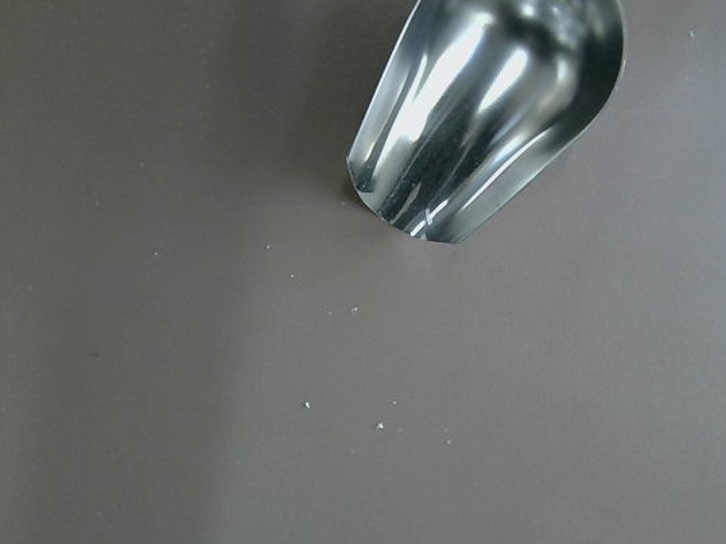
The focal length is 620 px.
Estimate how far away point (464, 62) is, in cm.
29.3
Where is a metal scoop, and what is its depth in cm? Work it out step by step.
Pixel: (484, 92)
Edges: (404, 26), (593, 120)
Apparent span = √((593 - 404)² + (120 - 26)²) = 211 px
Actual span ≈ 9.7 cm
Depth = focal length · actual span / apparent span = 620 · 9.7 / 211 = 28.5 cm
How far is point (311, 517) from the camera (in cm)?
32.7
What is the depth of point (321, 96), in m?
0.310
